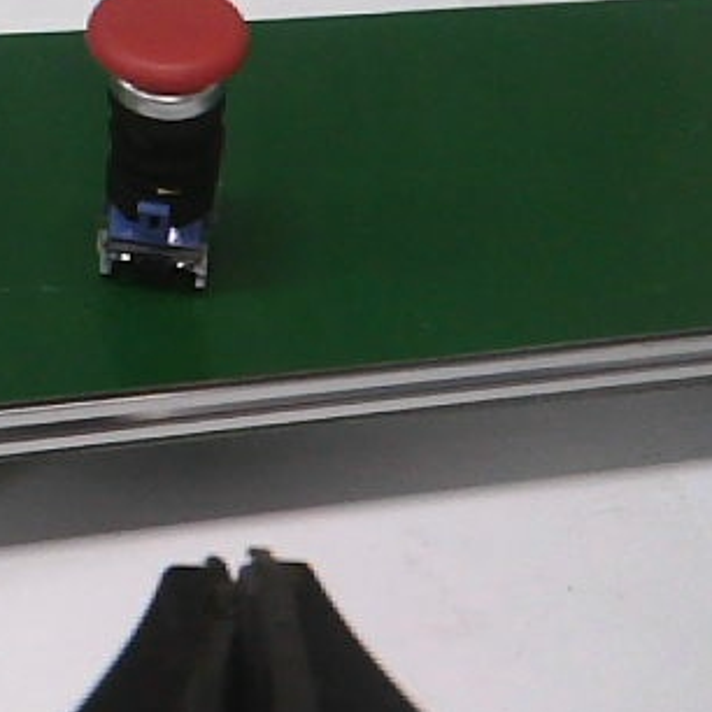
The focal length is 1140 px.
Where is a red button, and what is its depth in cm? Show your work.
Position in the image: (168, 33)
Endpoints: (89, 37), (250, 37)
Span in pixels = 250 - 89 = 161 px
Real span ~ 3.8 cm
Distance from the camera = focal length * real span / span in pixels = 1140 * 3.8 / 161 = 26.9 cm
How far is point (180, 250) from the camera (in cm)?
30.6
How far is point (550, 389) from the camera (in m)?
0.329
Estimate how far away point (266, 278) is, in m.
0.325
